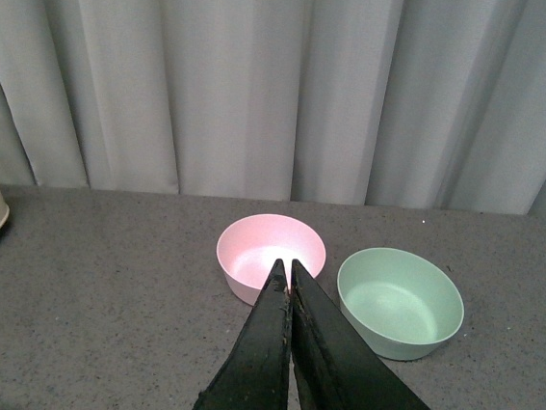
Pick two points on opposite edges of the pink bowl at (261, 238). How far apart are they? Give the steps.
Real span ≈ 11.5 cm
Opposite edges: (224, 272), (314, 231)
Span in the image = √((314 - 224)² + (272 - 231)²) = 99 px
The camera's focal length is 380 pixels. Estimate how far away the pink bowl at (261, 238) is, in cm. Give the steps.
Distance from the camera = focal length × real span / span in the image = 380 × 11.5 / 99 = 44.1 cm
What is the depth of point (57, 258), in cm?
47.6
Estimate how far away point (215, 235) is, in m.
0.514
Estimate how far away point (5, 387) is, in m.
0.339
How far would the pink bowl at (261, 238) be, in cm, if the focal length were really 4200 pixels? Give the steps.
Distance from the camera = focal length × real span / span in the image = 4200 × 11.5 / 99 = 487.9 cm
